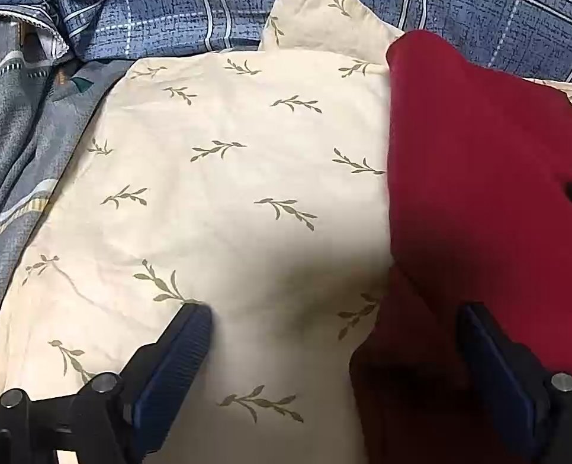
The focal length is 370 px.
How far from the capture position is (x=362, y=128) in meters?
0.178

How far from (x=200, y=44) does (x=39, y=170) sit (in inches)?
5.70

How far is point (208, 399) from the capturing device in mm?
106

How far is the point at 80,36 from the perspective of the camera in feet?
0.750

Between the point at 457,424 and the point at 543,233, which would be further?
the point at 543,233

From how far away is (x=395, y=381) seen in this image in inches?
4.17

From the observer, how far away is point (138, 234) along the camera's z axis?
0.134 meters

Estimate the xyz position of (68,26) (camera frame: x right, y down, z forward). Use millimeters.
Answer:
(-178, -155, 216)

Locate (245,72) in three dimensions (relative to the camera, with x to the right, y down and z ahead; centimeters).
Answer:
(-2.6, -9.3, 20.1)

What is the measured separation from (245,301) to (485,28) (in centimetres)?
23.3

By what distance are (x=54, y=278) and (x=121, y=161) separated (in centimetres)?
6.7

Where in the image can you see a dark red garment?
(500, 201)

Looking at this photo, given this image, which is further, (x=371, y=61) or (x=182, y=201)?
(x=371, y=61)

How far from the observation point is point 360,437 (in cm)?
10.0

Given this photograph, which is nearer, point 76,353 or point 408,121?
point 76,353

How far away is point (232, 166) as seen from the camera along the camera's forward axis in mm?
159

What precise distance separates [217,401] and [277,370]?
22mm

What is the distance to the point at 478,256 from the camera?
0.400ft
